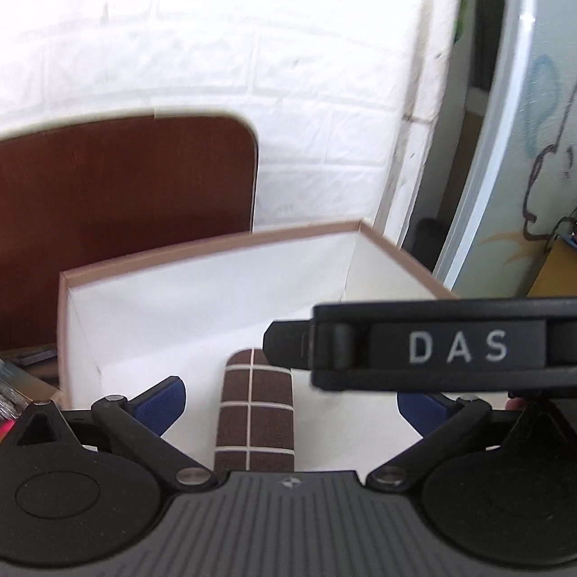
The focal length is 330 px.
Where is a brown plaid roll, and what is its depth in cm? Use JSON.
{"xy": [254, 438], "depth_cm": 22.8}
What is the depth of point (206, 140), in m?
0.25
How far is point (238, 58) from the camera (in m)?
0.25
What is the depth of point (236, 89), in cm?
26.9
